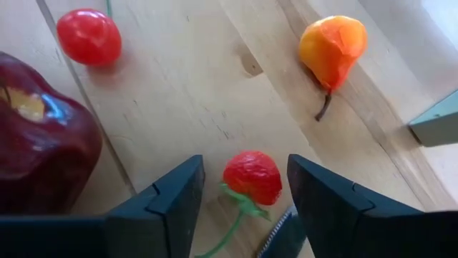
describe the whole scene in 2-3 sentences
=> The camera looks down at a pale wooden surface with a small round red item at the upper left, an orange pepper-like item at the upper right and a large dark red fruit-like object at the left edge. A small red strawberry-like item with a green stem sits near the bottom, by the black gripper fingers. Part of a grey-green object shows at the right edge.
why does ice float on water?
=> Ice is less dense than liquid water because water expands as it freezes.
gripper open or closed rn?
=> Open
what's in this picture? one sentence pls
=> A wrist camera view of a light wooden surface with several red and orange fruit-like items on it and dark gripper fingers at the bottom edge.
